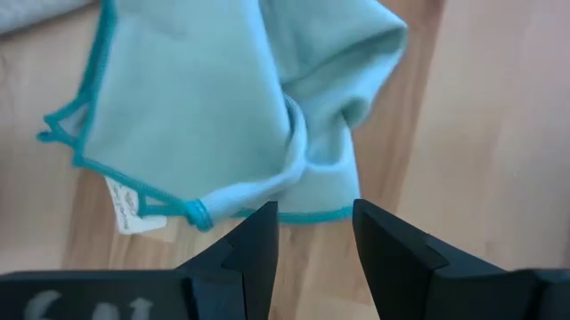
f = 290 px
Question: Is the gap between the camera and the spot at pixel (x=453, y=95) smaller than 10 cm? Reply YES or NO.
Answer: NO.

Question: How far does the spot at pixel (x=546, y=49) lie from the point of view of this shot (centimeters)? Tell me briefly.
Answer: Estimated at 15.3 cm.

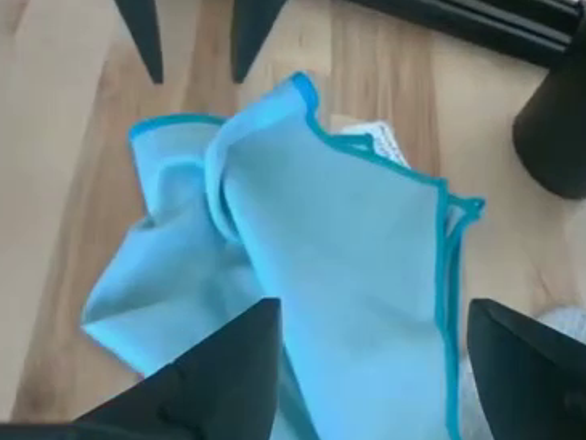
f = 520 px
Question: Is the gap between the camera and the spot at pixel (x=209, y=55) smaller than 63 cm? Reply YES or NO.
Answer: YES.

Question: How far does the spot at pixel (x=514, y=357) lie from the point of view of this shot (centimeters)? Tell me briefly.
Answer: Estimated at 8.2 cm.

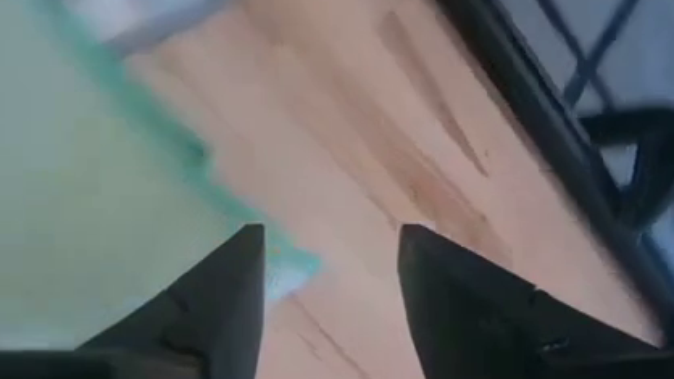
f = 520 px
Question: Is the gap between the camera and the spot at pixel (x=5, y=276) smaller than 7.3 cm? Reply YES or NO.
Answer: NO.

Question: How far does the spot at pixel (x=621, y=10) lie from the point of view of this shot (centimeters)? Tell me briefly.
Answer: Estimated at 187.7 cm.

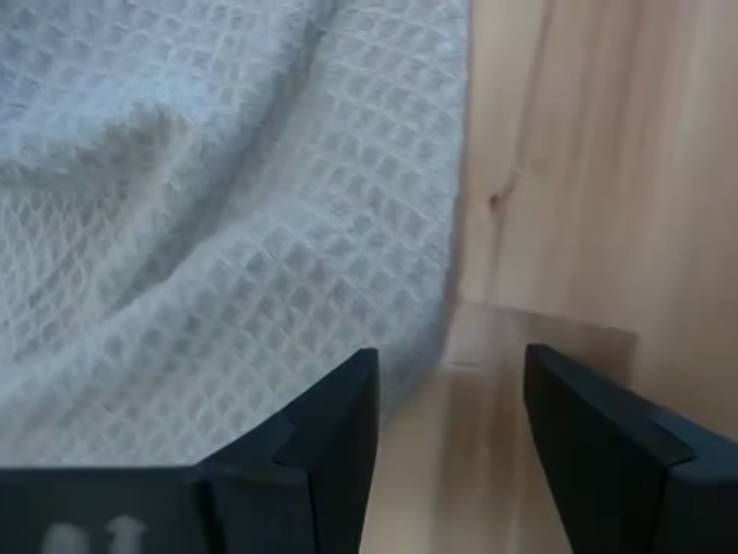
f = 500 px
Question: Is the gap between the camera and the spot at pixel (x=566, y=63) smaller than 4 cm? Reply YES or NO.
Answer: NO.

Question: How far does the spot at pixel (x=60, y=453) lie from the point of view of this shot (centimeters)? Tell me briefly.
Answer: Estimated at 14.4 cm.

